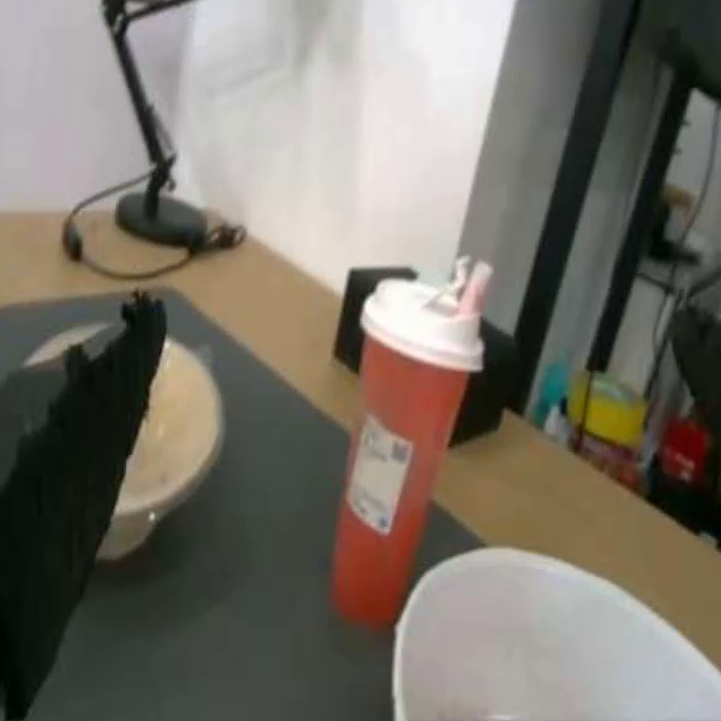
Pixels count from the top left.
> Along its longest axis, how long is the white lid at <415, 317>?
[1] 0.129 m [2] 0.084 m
2
